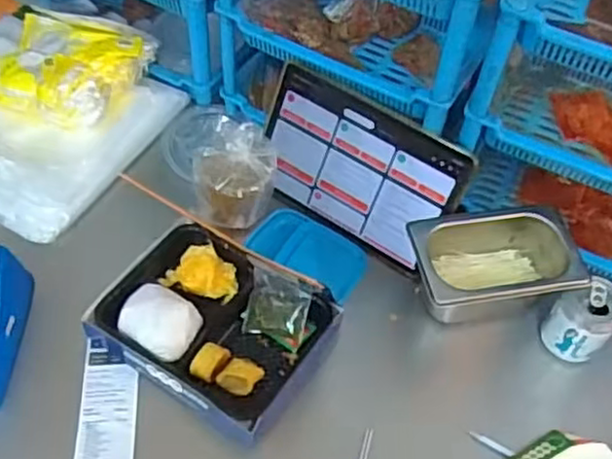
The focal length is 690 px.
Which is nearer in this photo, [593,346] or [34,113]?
[593,346]

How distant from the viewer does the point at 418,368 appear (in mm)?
844

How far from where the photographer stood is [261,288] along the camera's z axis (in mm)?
775

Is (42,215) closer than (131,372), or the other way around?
(131,372)

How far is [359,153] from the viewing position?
80.8 centimetres

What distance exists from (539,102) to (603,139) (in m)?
0.084

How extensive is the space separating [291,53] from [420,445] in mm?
500

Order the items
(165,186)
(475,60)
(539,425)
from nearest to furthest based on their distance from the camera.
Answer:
(475,60)
(539,425)
(165,186)

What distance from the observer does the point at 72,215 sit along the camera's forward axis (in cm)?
82.9

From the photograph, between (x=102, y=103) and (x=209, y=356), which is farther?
(x=102, y=103)

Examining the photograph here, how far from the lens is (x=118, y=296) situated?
2.473 feet

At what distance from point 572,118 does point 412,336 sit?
1.050ft

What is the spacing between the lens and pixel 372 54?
85.9 centimetres

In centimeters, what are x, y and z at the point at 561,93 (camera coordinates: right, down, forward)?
(30.4, -16.1, 81.5)

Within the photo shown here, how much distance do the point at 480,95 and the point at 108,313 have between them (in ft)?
1.490

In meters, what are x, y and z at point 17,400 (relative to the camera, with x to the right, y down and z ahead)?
(-0.419, 0.248, 1.006)

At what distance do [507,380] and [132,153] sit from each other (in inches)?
21.62

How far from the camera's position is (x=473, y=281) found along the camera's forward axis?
31.33 inches

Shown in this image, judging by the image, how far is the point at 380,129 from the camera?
2.573 ft

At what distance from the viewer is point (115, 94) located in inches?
34.98

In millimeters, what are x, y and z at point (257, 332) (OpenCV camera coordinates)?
(-54, 114, 768)

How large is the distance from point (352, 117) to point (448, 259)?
0.197 m

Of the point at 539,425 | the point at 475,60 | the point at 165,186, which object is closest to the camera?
the point at 475,60
